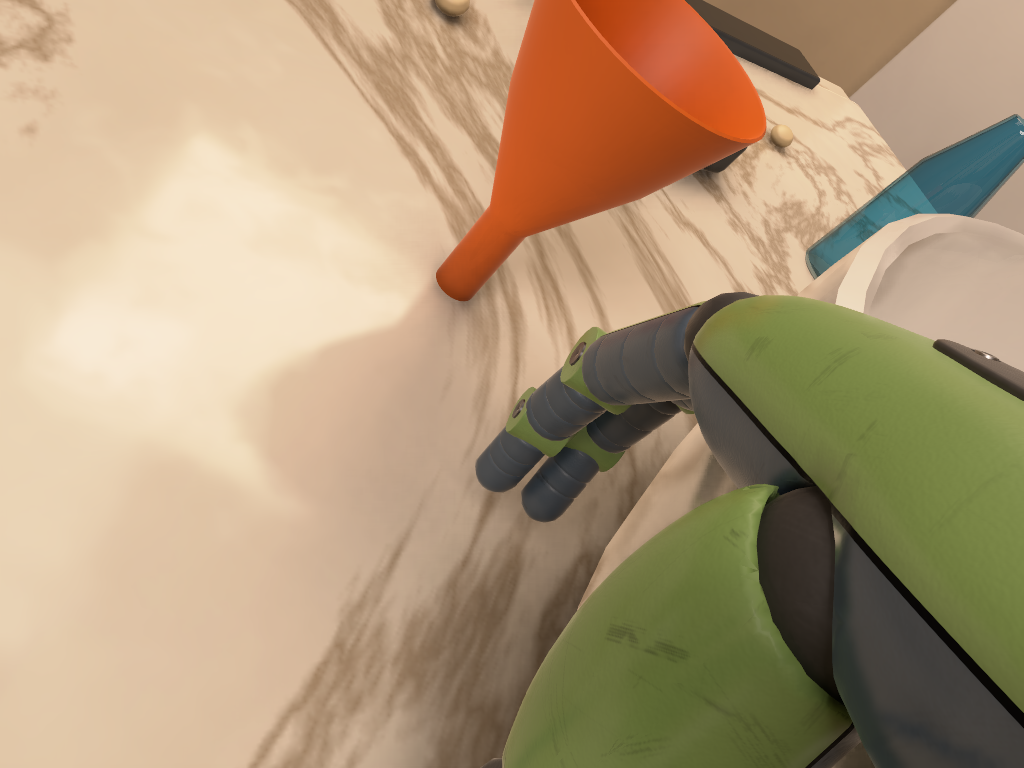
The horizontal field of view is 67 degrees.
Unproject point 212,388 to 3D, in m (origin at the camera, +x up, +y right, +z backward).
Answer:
(-0.001, -0.088, -0.228)

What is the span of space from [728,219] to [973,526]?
0.481m

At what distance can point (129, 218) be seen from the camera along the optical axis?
0.243m

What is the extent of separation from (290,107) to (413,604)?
0.681ft

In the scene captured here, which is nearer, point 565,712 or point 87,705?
point 565,712

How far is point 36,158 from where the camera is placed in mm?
235

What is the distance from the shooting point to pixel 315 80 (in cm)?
33.6

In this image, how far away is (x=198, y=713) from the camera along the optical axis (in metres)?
0.181

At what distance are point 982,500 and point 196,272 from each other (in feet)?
0.768

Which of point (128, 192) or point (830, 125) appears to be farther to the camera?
point (830, 125)

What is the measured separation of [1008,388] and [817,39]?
1420mm

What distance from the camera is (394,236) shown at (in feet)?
1.021

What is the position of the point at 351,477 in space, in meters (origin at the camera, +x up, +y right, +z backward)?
(-0.029, -0.049, -0.239)

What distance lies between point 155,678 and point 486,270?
180 mm

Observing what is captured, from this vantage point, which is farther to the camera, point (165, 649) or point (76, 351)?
point (76, 351)

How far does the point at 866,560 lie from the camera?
0.068 metres

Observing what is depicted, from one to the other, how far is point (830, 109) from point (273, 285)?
0.757 m

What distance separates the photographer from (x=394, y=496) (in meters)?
0.245

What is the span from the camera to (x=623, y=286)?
0.392 m

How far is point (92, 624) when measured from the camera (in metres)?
0.178

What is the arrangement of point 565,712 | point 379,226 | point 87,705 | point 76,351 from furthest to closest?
point 379,226 > point 76,351 > point 87,705 > point 565,712

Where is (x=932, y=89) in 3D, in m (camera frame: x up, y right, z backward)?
(0.423, 0.604, -1.117)

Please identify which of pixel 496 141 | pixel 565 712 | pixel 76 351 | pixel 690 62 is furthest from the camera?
pixel 496 141
